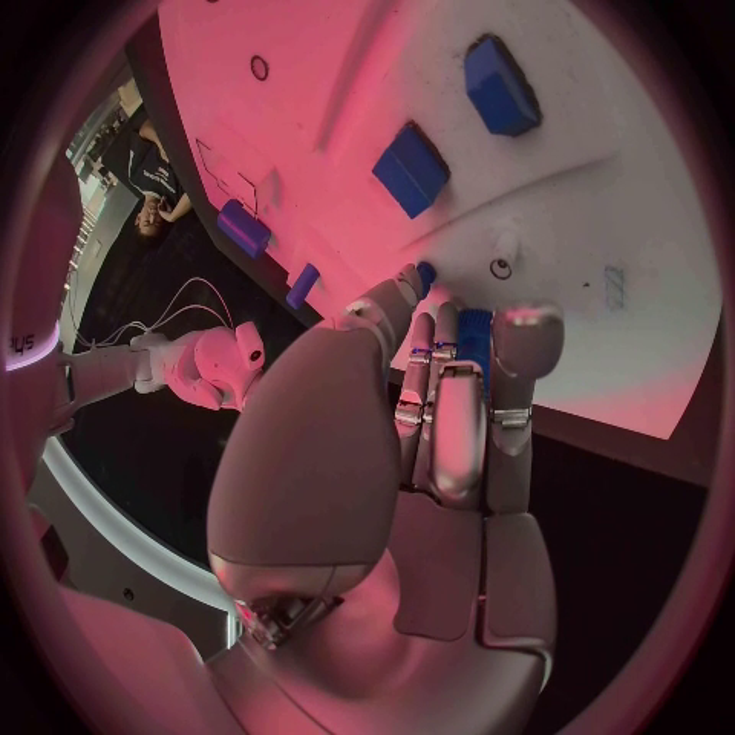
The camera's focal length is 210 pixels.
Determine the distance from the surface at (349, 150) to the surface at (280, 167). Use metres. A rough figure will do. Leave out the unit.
0.07
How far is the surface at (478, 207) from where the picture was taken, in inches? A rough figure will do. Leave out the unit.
3
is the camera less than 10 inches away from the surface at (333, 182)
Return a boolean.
true
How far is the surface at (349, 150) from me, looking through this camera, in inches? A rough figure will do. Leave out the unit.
3
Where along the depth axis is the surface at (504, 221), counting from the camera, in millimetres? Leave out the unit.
74
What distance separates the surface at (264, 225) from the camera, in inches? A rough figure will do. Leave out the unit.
8
